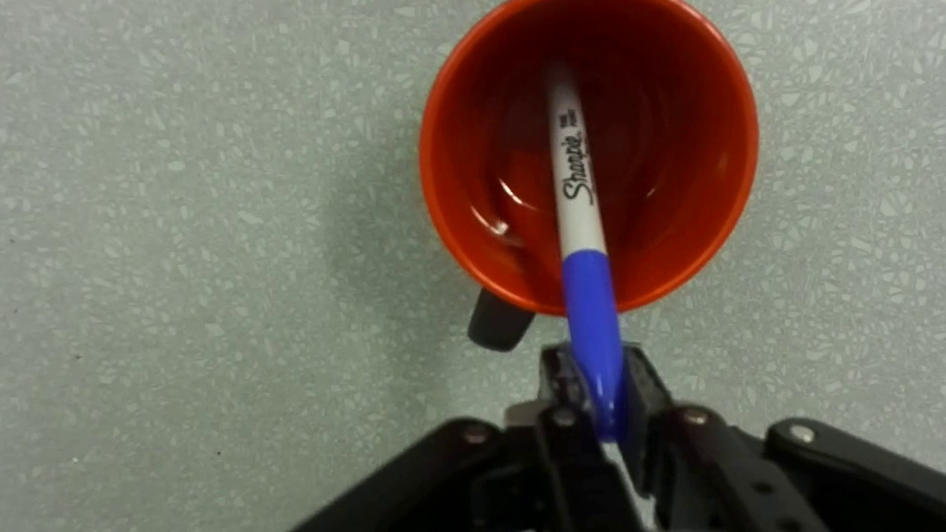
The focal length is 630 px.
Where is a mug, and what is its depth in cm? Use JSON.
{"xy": [682, 172], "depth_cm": 19.8}
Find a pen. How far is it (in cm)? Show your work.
Pixel: (588, 275)
Endpoints: (562, 261), (606, 254)
Span in the image = sqrt((606 - 562)^2 + (261 - 254)^2) = 45 px
Physical span ≈ 1.2 cm
Depth = focal length * physical span / span in the image = 630 * 1.2 / 45 = 16.8 cm
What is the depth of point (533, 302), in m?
0.184
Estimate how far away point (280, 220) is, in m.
0.269
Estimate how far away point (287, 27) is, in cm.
24.2
